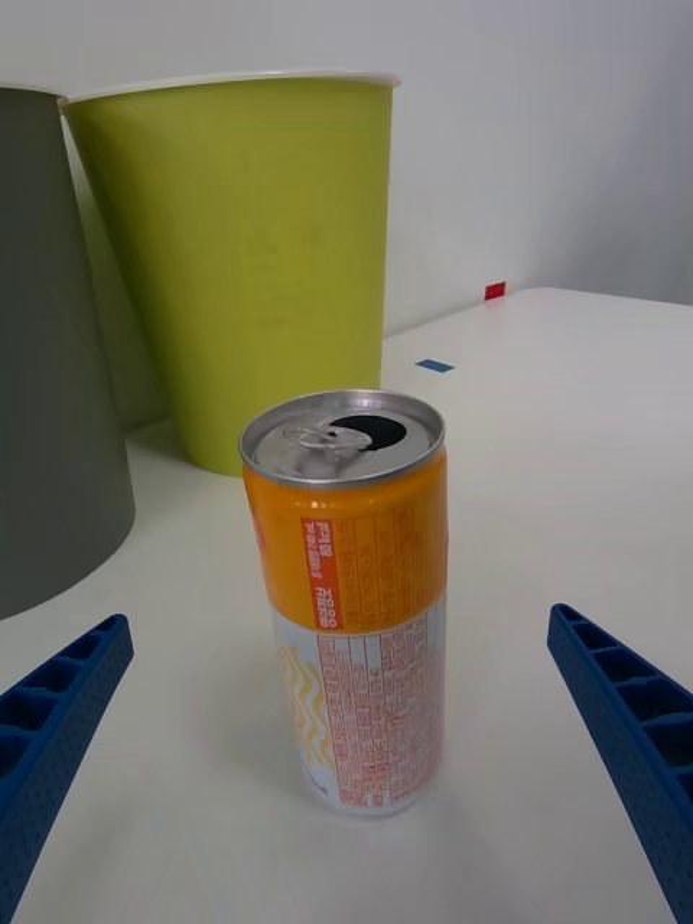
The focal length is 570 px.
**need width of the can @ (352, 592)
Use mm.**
approximately 46mm

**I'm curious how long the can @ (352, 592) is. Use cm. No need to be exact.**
approximately 13cm

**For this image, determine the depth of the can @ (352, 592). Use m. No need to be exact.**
approximately 0.14m

